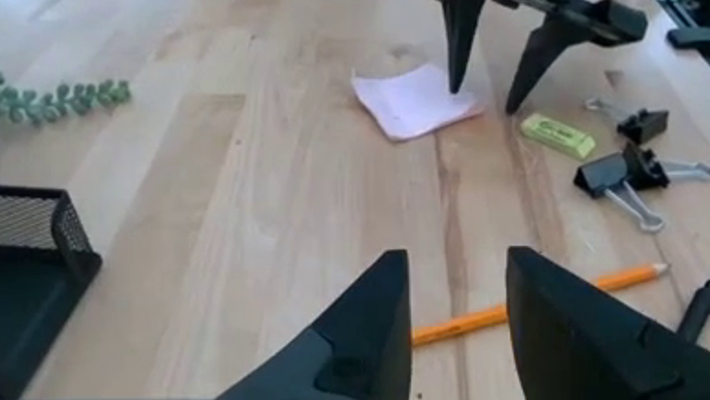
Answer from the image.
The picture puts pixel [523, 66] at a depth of 15.9 inches.
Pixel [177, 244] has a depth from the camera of 13.4 inches.
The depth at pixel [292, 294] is 12.2 inches.
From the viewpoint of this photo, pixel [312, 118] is 16.8 inches away.
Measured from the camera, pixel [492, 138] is 15.7 inches away.
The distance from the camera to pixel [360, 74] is 18.4 inches.
